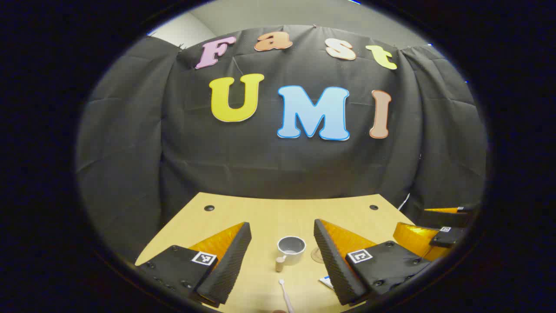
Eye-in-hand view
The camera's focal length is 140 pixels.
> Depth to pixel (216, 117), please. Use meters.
0.663 m.
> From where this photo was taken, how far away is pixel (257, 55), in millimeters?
557 mm.
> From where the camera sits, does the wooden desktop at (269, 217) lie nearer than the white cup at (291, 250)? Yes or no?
No.
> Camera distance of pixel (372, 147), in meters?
0.662 m.
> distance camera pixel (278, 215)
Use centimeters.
61.0 cm.
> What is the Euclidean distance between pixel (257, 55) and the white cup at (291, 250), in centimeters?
101.8 cm.
